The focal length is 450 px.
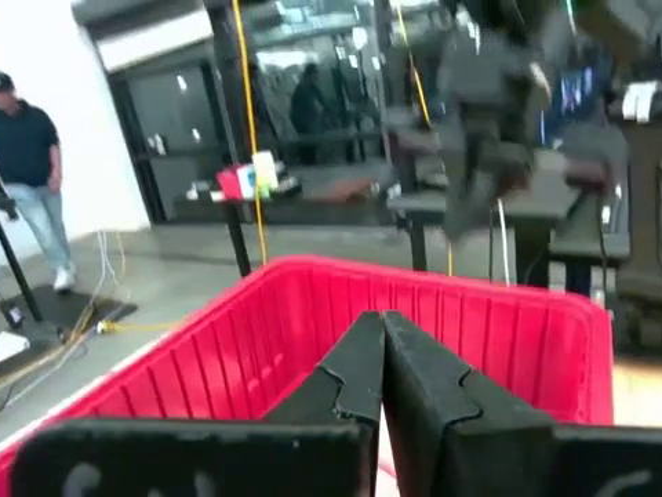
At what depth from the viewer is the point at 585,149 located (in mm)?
317

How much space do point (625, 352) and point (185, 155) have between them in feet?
15.78

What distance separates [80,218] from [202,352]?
4659 mm

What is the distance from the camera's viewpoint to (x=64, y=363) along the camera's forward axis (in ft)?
8.66

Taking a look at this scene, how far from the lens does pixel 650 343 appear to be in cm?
68.1

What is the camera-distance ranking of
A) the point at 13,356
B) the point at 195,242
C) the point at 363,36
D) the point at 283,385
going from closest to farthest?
the point at 283,385
the point at 13,356
the point at 363,36
the point at 195,242

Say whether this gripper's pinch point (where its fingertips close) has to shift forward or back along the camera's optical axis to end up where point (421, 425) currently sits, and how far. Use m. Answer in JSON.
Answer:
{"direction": "back", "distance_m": 0.040}

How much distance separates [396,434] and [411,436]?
0.01 meters

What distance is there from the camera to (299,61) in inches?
157.78

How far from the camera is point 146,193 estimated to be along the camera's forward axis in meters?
5.22

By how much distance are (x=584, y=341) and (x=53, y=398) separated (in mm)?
2615

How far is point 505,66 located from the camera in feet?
0.98

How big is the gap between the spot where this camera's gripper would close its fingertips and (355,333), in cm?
2.2

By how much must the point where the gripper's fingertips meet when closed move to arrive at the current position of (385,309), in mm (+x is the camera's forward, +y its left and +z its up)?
(511, -64, -65)

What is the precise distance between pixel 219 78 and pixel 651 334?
169.09 inches

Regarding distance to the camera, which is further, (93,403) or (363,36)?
(363,36)

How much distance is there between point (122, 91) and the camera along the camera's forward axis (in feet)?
15.89

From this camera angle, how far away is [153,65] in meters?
4.64

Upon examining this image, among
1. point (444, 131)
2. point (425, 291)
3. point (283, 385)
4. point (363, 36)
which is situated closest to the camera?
point (444, 131)

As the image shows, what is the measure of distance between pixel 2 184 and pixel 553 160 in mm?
3140

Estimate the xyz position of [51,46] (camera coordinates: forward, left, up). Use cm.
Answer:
(412.3, 255.9, 185.2)

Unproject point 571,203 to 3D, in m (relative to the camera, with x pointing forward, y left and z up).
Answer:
(1.018, -0.557, 0.103)

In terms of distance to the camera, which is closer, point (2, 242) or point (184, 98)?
point (2, 242)

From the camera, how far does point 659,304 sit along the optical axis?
2.138 ft

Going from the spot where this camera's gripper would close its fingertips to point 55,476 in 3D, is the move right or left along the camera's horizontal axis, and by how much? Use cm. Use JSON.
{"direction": "left", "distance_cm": 3.4}

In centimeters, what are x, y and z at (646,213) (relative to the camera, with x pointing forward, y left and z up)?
(59.1, -42.6, 4.7)

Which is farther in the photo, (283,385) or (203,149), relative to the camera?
(203,149)
